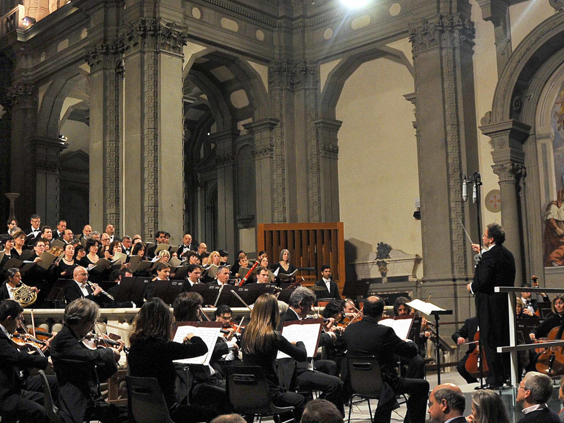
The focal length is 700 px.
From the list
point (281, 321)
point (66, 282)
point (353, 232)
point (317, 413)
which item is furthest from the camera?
point (353, 232)

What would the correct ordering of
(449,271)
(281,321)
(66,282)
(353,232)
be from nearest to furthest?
1. (281,321)
2. (66,282)
3. (449,271)
4. (353,232)

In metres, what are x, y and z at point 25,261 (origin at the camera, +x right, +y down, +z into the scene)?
(-3.40, 0.67, 9.16)

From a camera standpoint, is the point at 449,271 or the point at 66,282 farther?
the point at 449,271

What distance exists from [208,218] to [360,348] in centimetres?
1876

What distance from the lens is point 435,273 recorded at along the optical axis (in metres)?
15.7

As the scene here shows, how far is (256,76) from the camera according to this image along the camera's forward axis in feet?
61.7

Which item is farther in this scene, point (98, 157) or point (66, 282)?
point (98, 157)

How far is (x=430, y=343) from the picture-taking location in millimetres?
13066

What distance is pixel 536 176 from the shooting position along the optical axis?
1576cm

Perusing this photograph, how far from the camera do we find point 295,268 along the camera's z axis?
14.5 metres

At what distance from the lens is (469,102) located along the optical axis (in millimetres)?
16357

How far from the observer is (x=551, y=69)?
1576 centimetres

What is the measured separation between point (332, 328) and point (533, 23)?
1036cm

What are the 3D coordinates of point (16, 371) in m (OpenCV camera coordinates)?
(-2.20, 1.32, 5.68)

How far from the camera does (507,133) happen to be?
1560cm

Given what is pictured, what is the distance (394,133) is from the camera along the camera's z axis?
18.0 metres

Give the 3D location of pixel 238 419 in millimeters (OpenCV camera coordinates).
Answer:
(-183, 871, 2907)

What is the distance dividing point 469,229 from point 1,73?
14282 mm

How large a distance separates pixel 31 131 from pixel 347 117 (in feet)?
29.9

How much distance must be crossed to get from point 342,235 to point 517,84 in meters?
5.26

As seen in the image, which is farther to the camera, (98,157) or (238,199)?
(238,199)

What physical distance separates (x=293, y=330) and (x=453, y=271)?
32.1 feet
